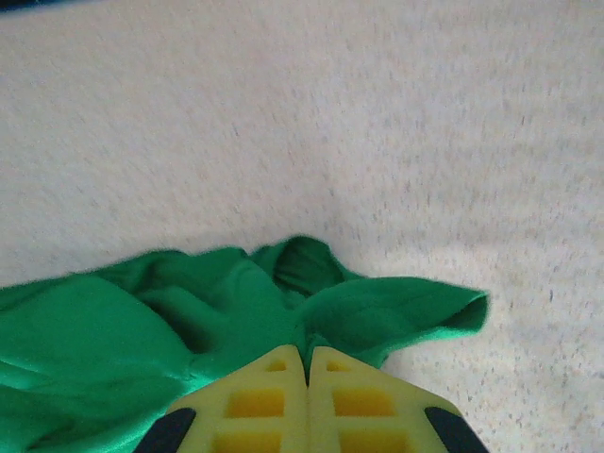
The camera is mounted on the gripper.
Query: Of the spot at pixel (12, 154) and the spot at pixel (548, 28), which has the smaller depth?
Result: The spot at pixel (548, 28).
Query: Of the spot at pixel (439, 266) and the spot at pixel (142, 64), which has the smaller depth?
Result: The spot at pixel (439, 266).
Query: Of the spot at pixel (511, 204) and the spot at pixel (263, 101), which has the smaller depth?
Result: The spot at pixel (511, 204).
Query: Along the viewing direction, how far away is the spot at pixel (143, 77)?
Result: ~48.0 cm.
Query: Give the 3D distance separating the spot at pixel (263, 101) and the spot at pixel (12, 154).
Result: ~34.8 cm.
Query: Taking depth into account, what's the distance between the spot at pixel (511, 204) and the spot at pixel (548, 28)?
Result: ~20.4 cm.
